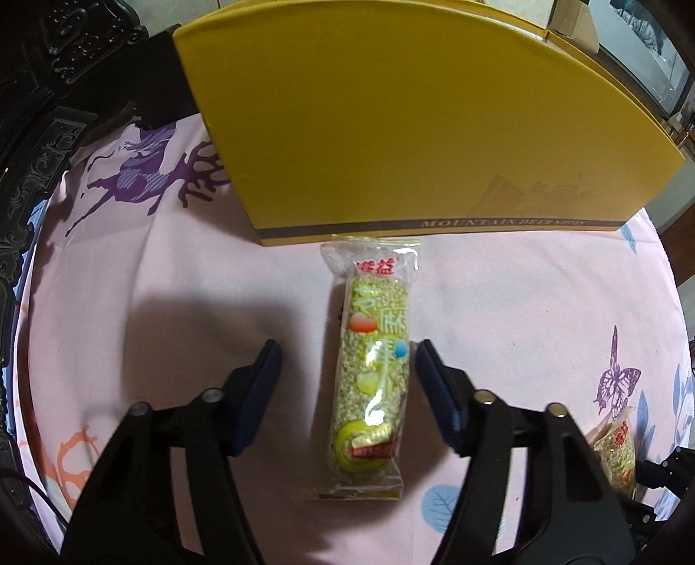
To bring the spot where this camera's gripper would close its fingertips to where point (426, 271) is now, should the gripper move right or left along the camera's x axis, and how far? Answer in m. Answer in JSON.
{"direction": "right", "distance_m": 0.042}

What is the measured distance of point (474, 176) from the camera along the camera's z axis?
0.336 feet

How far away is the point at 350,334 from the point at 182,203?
0.145 metres

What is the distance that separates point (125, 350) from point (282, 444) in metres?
0.105

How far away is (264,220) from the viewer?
0.404 feet

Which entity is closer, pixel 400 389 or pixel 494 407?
pixel 494 407

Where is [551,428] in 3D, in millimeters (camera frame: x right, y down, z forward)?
(61, 45, 51)

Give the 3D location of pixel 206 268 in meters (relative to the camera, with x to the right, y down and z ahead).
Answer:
(-0.079, -0.005, 0.136)

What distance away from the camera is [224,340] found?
4.71 inches

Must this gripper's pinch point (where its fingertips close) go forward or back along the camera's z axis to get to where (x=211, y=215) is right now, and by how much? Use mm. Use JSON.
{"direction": "forward", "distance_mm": 23}

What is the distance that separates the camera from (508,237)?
5.73 inches

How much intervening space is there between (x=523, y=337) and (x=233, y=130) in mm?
163

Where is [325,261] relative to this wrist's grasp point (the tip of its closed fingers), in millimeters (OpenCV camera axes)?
(-10, -43, 6)

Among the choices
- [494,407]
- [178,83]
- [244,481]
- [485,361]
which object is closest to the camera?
[494,407]

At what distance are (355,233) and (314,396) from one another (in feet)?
0.275

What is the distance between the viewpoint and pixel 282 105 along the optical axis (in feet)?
0.225

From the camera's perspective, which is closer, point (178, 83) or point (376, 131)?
point (376, 131)

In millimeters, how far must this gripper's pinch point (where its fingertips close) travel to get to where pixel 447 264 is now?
69

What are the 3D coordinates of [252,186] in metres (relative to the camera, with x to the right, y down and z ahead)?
(-0.039, -0.037, 0.101)

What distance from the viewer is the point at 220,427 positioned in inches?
2.43

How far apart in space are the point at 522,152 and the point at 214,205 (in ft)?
0.582

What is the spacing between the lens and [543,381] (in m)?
0.108

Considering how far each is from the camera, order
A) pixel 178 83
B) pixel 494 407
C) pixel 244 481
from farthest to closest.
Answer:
pixel 178 83 → pixel 244 481 → pixel 494 407

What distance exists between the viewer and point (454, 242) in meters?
0.143

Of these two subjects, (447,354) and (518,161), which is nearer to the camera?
(518,161)

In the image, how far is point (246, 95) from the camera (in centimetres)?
6.3
